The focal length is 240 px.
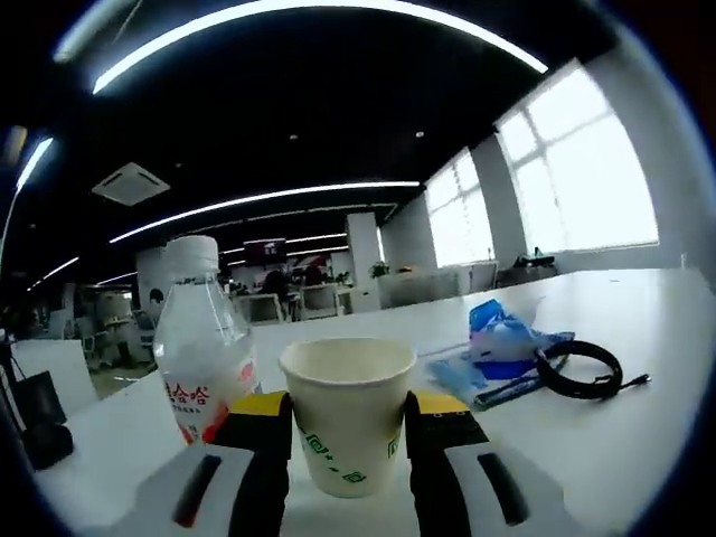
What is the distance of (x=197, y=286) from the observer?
0.103 meters

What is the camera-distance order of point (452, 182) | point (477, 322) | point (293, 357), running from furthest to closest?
1. point (452, 182)
2. point (477, 322)
3. point (293, 357)

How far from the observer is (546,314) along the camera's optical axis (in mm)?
445

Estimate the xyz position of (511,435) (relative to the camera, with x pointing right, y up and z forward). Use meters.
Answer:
(0.131, -0.128, 0.135)

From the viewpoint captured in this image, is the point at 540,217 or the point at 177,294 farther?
the point at 540,217

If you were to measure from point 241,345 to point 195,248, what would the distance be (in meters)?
0.055

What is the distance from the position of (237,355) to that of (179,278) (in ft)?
0.168

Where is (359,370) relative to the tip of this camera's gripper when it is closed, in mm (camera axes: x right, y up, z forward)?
(5, 1, 3)

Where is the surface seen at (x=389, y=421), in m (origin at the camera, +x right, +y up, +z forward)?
(0.015, -0.061, 0.091)

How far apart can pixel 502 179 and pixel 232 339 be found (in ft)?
11.648

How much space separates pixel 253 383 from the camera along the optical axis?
10.7 centimetres

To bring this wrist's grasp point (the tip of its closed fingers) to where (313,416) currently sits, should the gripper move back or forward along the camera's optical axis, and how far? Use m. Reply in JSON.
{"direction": "back", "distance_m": 0.036}

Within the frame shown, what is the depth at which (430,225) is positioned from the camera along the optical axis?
4.799m

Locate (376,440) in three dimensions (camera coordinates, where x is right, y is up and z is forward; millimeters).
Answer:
(9, -71, 89)

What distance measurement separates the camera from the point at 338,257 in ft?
19.371

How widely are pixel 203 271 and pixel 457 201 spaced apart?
4388mm

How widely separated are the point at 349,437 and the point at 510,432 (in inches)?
6.20

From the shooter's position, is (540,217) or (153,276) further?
(153,276)

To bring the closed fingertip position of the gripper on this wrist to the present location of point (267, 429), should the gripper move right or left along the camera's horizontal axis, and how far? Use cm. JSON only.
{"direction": "left", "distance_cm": 3.0}

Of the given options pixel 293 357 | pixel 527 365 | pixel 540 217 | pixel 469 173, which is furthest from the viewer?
pixel 469 173

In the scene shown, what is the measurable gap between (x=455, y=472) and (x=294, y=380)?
0.071m

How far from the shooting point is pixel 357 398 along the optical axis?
84mm

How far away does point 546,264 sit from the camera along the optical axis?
1.942 metres

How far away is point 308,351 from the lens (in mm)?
122

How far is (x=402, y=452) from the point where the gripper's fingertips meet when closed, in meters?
0.101

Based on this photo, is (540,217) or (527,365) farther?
(540,217)

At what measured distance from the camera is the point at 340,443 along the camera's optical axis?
0.087 metres
